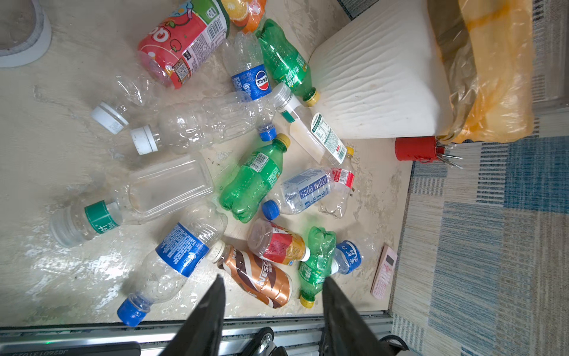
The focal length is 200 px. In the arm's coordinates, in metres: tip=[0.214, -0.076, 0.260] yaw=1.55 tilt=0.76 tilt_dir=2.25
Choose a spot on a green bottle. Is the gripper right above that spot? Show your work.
Green bottle: pixel (244, 193)
Spot straight below the gripper: (171, 209)
Gap right in the image ≈ 0.092 m
Gap up in the image ≈ 0.021 m
Image right, in the arm's axes = (cos(yaw), sin(yaw)) = (cos(1.55), sin(1.55)) = (0.021, 1.000)
Image up, in the arm's axes = (-sin(yaw), cos(yaw)) = (-1.000, 0.021)
Move = gap right × image right + gap up × image up = 0.092 × (0.021, 1.000) + 0.021 × (-1.000, 0.021) = (-0.019, 0.092) m
Target = tip + move = (0.214, -0.076) + (-0.019, 0.092) = (0.195, 0.016) m
Length of the move = √((-0.019)² + 0.092²) = 0.094 m
Lined up (within 0.02 m)? 0.094 ≥ 0.02, so no
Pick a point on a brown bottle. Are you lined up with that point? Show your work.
Brown bottle: pixel (257, 276)
Spot straight below the gripper: (171, 209)
Gap right in the image ≈ 0.115 m
Gap up in the image ≈ -0.106 m
Image right, in the arm's axes = (cos(yaw), sin(yaw)) = (cos(1.55), sin(1.55)) = (0.021, 1.000)
Image up, in the arm's axes = (-sin(yaw), cos(yaw)) = (-1.000, 0.021)
Move = gap right × image right + gap up × image up = 0.115 × (0.021, 1.000) + (-0.106) × (-1.000, 0.021) = (0.108, 0.113) m
Target = tip + move = (0.214, -0.076) + (0.108, 0.113) = (0.322, 0.037) m
Length of the move = √(0.108² + 0.113²) = 0.156 m
Lined up (within 0.02 m)? 0.156 ≥ 0.02, so no
